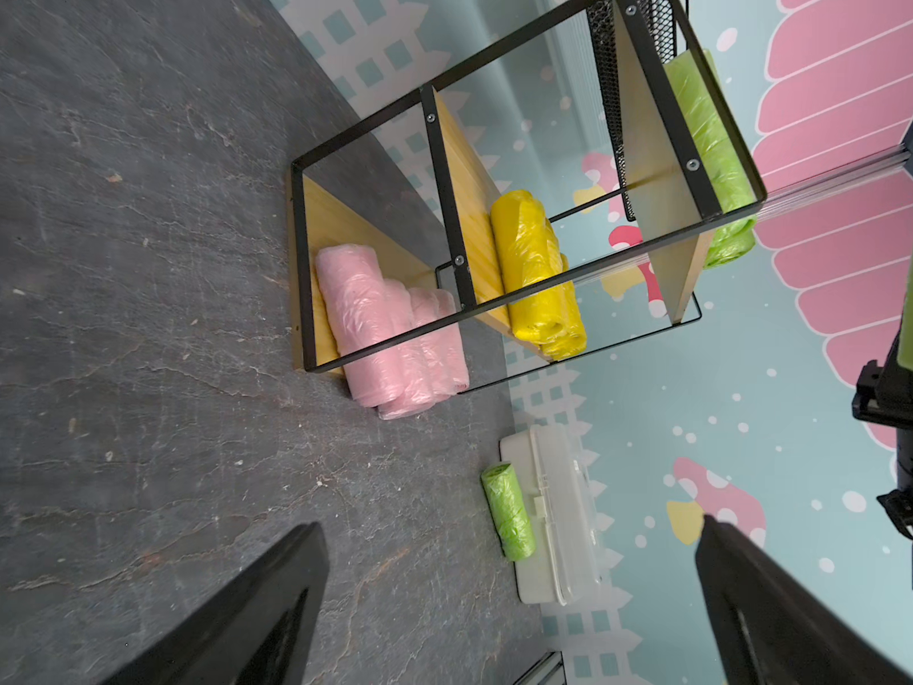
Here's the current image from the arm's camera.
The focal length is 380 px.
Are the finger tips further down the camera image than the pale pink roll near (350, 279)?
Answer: Yes.
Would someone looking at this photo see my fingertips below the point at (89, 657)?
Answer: No.
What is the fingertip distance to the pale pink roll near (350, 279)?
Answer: 12.4 inches.
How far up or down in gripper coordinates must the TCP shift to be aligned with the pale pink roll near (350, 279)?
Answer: Down: 1.3 inches.
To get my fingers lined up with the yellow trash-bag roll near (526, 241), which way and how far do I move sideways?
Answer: Right: 0.7 inches.
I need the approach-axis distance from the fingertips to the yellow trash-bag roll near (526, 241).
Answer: 11.5 inches.
